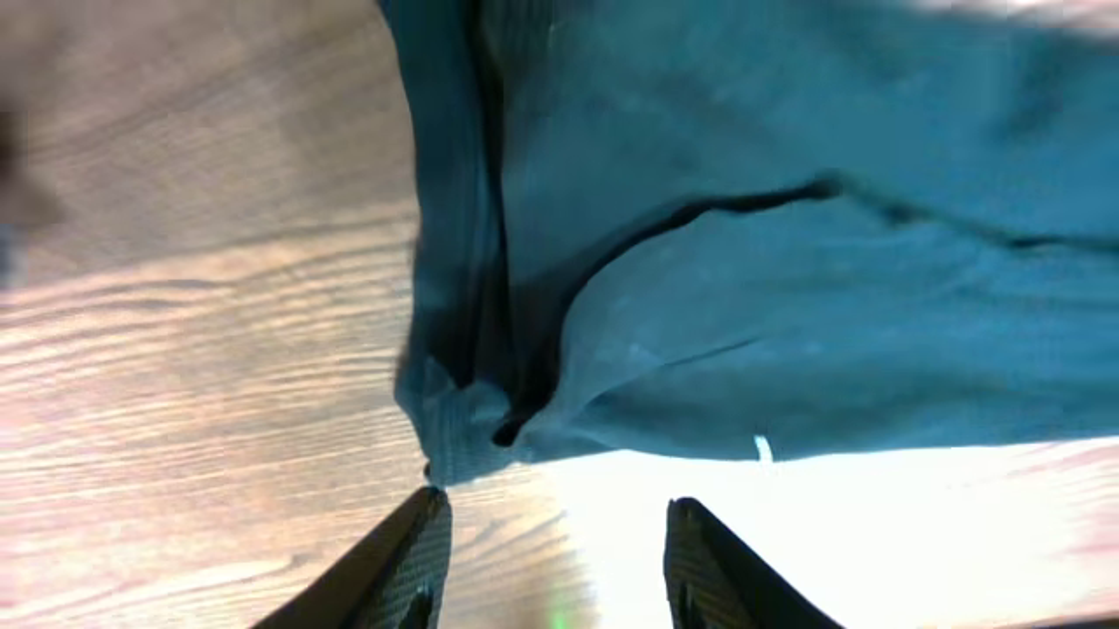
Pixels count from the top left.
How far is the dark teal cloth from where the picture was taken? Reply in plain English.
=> Looks like 7.1 inches.
